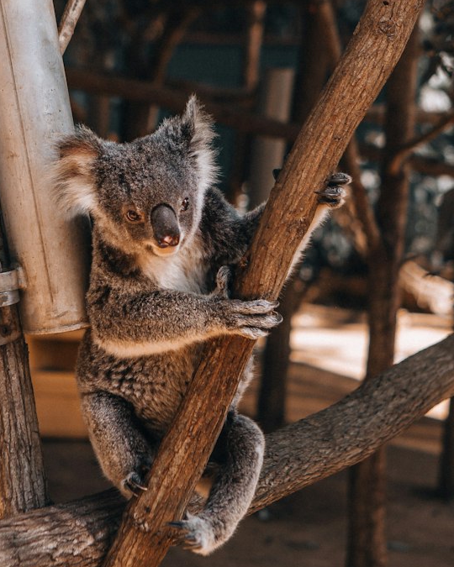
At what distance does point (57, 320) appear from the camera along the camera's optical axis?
1.97m

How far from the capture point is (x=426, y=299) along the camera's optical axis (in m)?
9.50

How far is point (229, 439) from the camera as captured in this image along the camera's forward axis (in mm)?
2247

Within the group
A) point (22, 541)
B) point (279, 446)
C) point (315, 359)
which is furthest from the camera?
point (315, 359)

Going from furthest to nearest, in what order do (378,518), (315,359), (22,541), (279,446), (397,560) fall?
(315,359) → (397,560) → (378,518) → (279,446) → (22,541)

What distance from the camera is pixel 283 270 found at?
5.97 ft

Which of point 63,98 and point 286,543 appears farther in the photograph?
point 286,543

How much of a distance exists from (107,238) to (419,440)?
4.56 metres

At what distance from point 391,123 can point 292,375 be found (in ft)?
10.7

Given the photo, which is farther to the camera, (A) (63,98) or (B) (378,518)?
(B) (378,518)

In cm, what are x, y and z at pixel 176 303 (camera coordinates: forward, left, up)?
(195, 9, -4)

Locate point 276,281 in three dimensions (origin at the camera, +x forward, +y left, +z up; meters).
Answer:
(1.82, -0.08, 0.00)

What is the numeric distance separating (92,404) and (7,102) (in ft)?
2.29

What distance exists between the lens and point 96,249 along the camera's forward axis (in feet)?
6.87

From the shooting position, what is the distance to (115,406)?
2.27 metres

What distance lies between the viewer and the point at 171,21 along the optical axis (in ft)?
18.1

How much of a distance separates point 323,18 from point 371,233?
2.66ft

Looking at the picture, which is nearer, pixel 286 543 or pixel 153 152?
pixel 153 152

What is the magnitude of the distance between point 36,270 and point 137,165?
290mm

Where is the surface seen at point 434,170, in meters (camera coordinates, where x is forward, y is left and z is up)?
(4.46, -0.86, 0.47)

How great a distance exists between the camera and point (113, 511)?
200cm

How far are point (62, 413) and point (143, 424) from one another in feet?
10.7

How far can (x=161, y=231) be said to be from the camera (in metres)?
1.94
